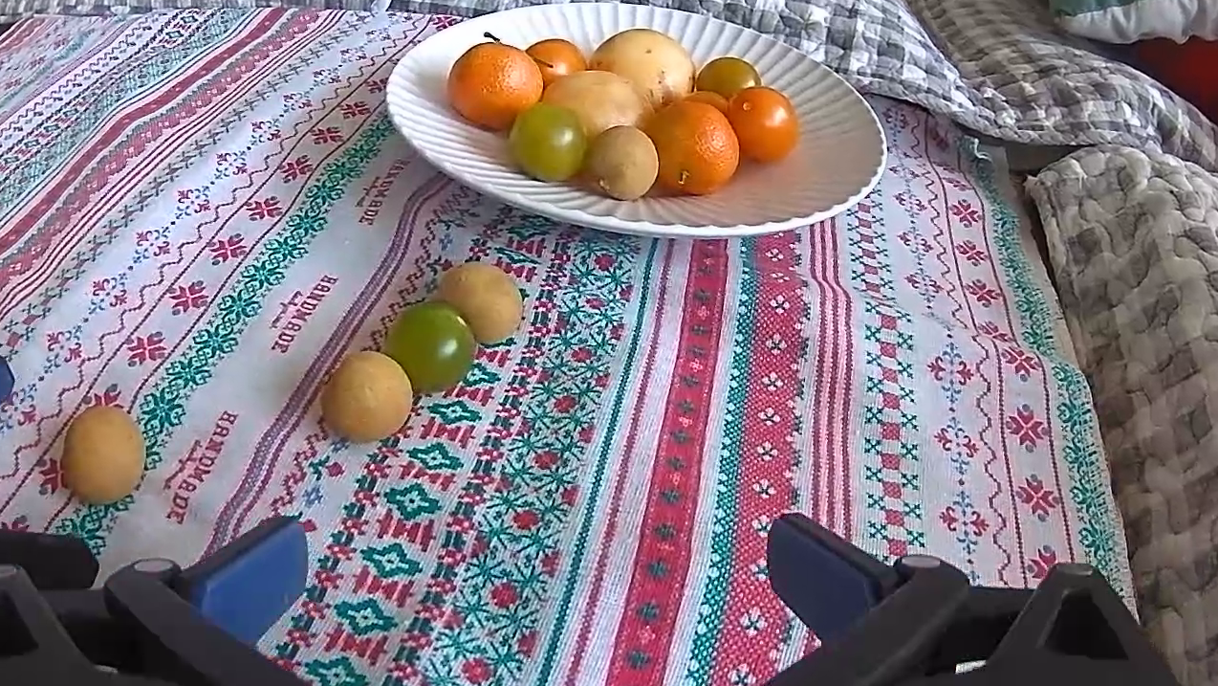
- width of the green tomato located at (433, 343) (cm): 2.3
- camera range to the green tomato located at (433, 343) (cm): 20.9
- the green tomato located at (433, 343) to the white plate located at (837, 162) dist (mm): 178
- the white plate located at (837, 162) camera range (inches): 10.4
